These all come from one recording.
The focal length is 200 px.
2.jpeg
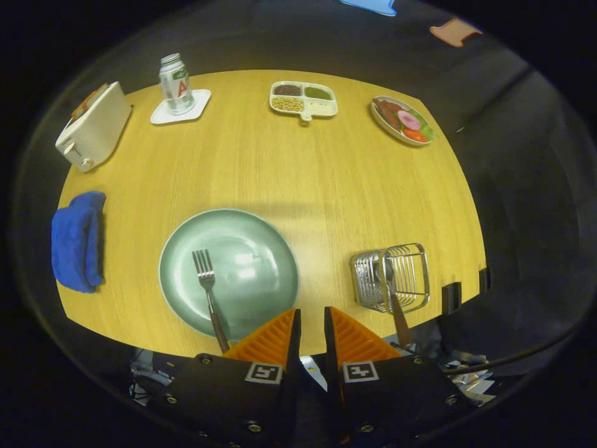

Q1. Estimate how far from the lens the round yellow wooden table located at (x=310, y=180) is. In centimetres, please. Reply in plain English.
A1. I'd estimate 34.4 centimeters.

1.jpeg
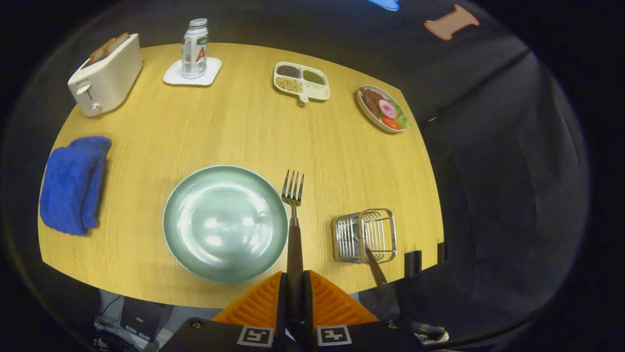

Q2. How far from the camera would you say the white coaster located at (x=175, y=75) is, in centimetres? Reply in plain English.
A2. It's about 35.6 centimeters away.

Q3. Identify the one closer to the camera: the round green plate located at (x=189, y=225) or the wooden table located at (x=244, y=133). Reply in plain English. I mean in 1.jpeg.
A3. That would be the round green plate.

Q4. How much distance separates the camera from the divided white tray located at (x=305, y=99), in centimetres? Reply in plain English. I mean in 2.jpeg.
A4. Close to 39.1 centimeters.

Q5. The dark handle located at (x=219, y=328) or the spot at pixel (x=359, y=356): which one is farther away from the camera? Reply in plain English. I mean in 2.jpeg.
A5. The dark handle located at (x=219, y=328), it's more distant.

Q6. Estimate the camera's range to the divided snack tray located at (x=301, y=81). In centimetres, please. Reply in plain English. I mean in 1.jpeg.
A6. 50.1 centimeters or so.

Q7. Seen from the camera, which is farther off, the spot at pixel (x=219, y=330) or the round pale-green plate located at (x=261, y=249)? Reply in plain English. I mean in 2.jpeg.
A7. The round pale-green plate located at (x=261, y=249) is further.

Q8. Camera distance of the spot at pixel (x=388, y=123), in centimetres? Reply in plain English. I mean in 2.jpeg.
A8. It's 41.5 centimeters away.

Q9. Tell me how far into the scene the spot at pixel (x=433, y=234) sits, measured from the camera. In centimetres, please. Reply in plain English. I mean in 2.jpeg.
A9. Approximately 36.8 centimeters.

